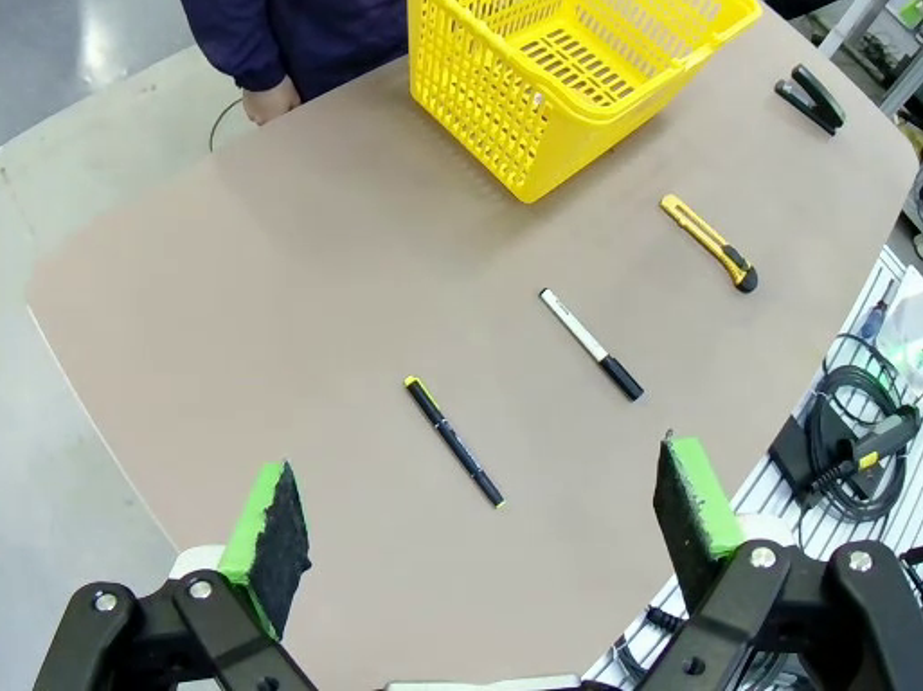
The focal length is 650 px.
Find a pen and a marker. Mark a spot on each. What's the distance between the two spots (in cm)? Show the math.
Pen: at (456, 441), depth ≈ 52.8 cm
Marker: at (591, 342), depth ≈ 59.9 cm
Difference across the image ≈ 14.9 cm
Depth difference = 59.9 - 52.8 = 7.1 cm
Straight-line distance = sqrt(difference across the image^2 + depth difference^2) = sqrt(14.9^2 + 7.1^2) = 16.5 cm
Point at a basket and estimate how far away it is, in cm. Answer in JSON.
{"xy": [582, 8], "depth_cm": 79.5}
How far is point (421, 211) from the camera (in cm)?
64.1
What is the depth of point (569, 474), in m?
0.538
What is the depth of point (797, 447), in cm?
73.5
